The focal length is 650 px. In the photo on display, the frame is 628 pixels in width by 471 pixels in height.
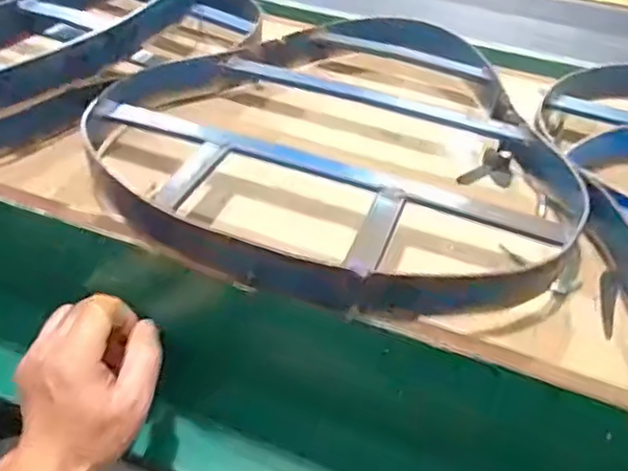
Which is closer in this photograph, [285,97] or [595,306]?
[595,306]

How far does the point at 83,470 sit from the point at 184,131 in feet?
0.827

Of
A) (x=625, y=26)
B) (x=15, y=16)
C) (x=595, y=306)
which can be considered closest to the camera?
(x=595, y=306)

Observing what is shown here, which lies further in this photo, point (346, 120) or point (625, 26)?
point (625, 26)

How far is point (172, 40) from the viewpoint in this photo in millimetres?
625

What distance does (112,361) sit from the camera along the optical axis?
1.401ft

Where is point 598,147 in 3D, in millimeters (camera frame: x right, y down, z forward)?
(225, -70, 509)

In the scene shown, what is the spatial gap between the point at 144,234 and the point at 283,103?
0.206m

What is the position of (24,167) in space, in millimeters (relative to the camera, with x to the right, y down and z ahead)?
(-215, -50, 483)

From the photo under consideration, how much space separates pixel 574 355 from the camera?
377 mm

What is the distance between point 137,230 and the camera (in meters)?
0.425

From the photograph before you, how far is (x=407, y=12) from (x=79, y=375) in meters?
1.034

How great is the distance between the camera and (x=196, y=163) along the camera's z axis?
0.433 meters

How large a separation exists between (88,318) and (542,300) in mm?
291

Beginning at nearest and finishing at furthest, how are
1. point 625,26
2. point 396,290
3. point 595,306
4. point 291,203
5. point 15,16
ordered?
1. point 396,290
2. point 595,306
3. point 291,203
4. point 15,16
5. point 625,26

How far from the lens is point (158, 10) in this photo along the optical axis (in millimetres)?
561

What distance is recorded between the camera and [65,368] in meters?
0.412

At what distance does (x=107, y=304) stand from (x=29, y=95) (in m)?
0.173

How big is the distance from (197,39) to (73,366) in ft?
1.228

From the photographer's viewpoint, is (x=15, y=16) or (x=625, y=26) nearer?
(x=15, y=16)

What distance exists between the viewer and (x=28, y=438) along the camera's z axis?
409mm

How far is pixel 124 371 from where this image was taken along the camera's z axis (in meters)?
0.426

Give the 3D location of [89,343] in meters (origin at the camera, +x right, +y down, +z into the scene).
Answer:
(-0.144, 0.070, 0.420)
